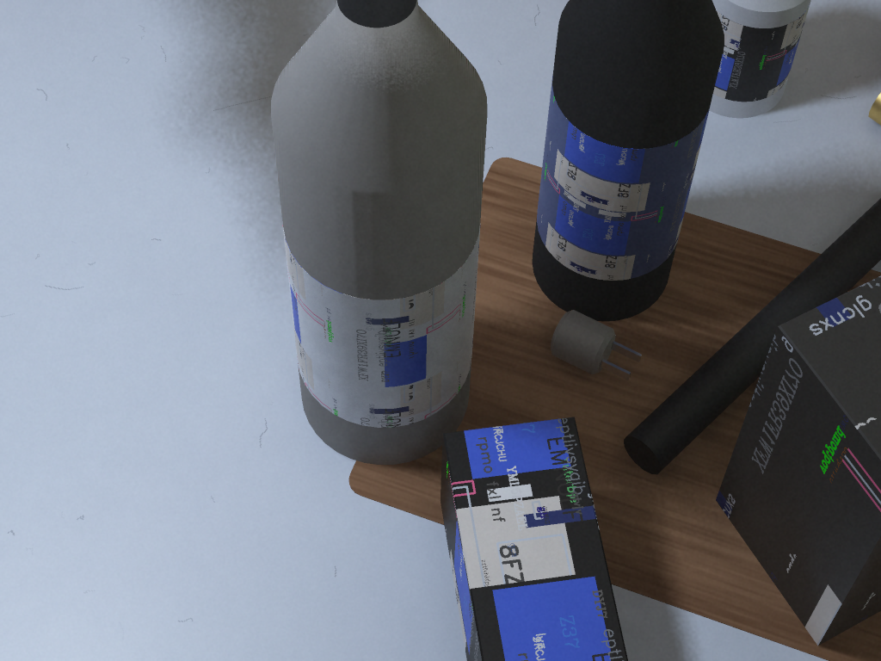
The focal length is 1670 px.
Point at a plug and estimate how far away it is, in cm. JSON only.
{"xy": [588, 344], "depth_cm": 86.0}
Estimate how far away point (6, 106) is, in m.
0.971
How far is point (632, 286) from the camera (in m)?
0.873
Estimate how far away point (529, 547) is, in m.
0.748
